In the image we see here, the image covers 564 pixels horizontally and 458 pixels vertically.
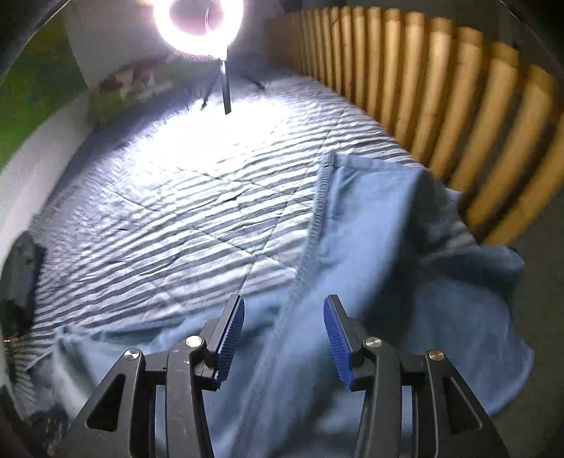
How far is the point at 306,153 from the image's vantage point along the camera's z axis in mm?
374

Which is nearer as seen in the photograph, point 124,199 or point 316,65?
point 124,199

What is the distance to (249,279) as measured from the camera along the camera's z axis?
248mm

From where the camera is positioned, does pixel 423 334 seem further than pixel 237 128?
No

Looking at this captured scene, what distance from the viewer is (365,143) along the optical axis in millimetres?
374

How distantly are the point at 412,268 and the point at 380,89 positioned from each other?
37.0cm

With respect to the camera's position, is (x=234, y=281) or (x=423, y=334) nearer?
(x=423, y=334)

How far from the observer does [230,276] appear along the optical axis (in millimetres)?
255

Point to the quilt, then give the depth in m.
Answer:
(169, 211), 0.335 m

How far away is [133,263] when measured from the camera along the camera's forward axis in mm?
291

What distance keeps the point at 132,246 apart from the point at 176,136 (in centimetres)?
34.1

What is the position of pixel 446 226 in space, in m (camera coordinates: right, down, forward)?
(0.230, -0.020, 0.239)

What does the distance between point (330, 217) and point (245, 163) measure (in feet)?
0.635

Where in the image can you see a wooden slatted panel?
[440,88]

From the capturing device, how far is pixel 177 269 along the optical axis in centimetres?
27.4

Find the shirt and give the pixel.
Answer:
[387, 246]

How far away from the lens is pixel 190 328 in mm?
220

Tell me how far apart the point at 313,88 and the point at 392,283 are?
61.2cm

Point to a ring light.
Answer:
(198, 25)

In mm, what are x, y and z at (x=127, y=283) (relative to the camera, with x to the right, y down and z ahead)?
(-244, 67, 275)

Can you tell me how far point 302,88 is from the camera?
552mm
